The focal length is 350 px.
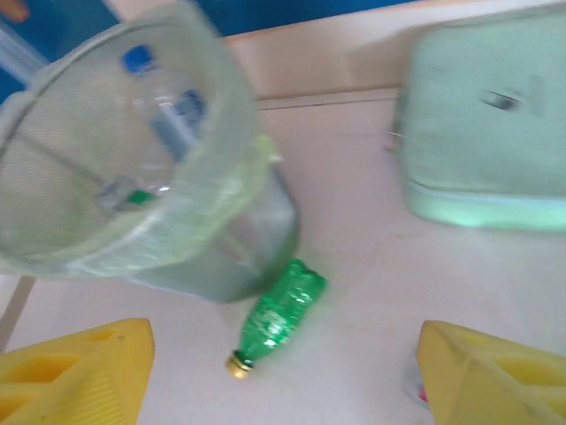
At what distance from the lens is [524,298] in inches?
14.99

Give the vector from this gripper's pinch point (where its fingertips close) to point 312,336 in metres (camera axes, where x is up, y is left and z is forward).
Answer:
(-0.124, -0.039, 0.350)

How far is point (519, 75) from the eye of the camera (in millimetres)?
394

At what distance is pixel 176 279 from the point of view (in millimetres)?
355

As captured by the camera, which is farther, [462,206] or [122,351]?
[462,206]

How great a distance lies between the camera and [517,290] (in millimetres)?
386

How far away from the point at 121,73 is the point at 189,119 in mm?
101

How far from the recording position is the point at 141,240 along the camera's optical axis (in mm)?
235

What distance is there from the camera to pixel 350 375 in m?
0.410

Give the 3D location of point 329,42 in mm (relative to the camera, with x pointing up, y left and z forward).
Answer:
(257, -73, 525)

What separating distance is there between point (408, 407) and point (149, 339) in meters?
0.378

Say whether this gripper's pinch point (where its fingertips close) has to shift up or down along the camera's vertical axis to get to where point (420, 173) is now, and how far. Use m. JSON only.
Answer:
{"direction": "up", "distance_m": 0.078}

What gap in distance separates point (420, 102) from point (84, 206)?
432mm

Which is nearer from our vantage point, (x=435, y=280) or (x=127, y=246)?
(x=127, y=246)

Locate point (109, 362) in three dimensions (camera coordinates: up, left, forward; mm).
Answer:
(-31, 36, 72)

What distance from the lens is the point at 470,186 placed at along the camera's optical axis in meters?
0.362

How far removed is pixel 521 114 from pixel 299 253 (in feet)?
1.027

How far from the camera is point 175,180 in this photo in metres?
0.233

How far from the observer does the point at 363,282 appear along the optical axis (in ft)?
1.473

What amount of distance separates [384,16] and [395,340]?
422mm

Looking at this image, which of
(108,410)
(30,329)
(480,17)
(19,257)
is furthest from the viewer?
(30,329)

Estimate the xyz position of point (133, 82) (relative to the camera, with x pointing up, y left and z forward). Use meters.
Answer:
(0.152, 0.173, 0.405)

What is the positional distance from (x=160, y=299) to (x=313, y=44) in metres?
0.463

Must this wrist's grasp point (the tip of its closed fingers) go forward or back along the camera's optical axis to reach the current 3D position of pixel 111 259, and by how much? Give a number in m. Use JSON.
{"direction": "forward", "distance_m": 0.149}

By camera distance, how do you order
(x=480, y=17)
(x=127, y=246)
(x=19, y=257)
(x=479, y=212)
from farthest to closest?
(x=480, y=17)
(x=479, y=212)
(x=19, y=257)
(x=127, y=246)

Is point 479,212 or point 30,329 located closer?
point 479,212

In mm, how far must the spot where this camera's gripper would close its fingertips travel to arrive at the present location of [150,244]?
172
